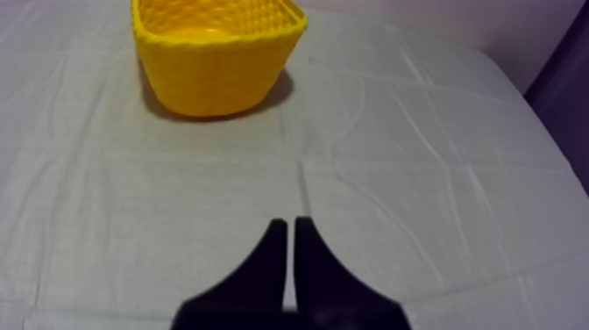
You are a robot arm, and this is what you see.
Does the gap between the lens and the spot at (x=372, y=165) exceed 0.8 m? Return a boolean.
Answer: false
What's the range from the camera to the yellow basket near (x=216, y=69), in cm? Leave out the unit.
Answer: 29.3
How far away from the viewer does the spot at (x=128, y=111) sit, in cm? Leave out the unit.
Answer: 33.1
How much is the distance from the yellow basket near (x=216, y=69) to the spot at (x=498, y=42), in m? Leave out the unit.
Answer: 0.727
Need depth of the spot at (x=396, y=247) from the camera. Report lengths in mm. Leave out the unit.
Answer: 308
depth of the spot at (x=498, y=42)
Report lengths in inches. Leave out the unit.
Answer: 27.6
